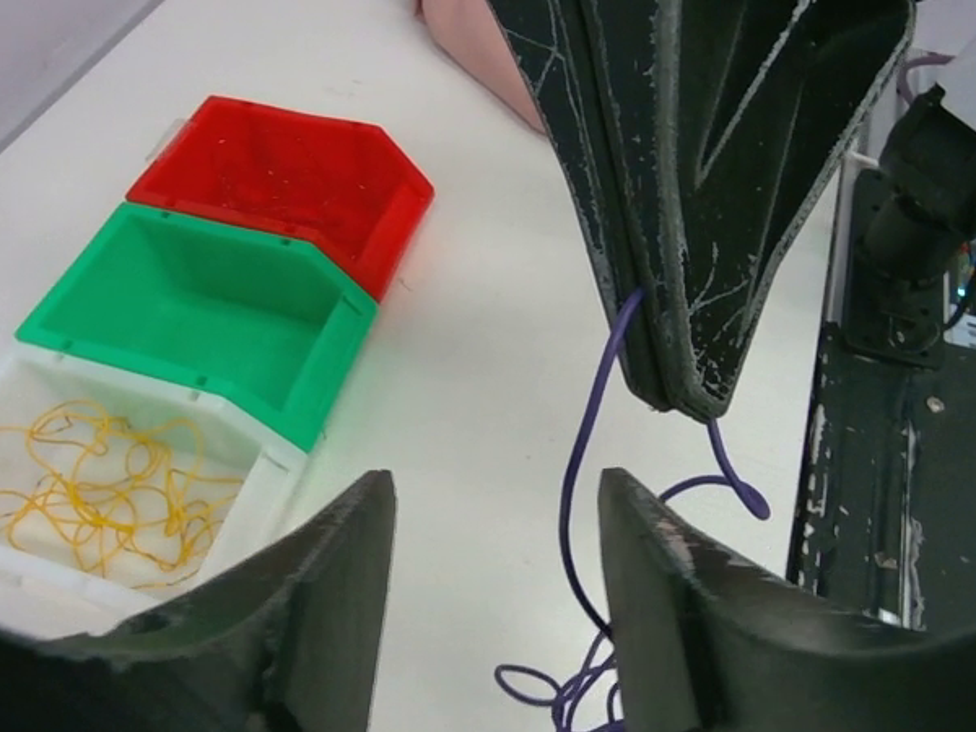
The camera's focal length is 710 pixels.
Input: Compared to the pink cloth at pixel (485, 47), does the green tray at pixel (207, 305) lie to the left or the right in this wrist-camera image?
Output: Left
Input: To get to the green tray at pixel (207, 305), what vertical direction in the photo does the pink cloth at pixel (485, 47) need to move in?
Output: Down
